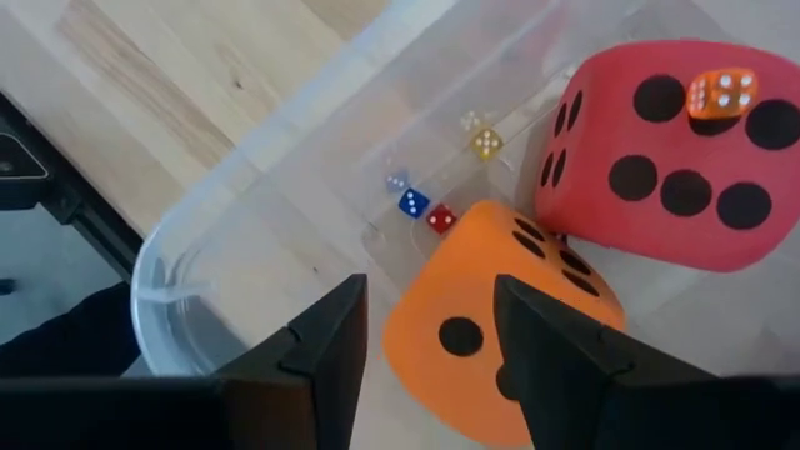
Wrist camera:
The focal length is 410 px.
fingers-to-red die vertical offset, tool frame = Up: 1.1 in
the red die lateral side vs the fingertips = Right
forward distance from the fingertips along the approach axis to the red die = 1.8 in
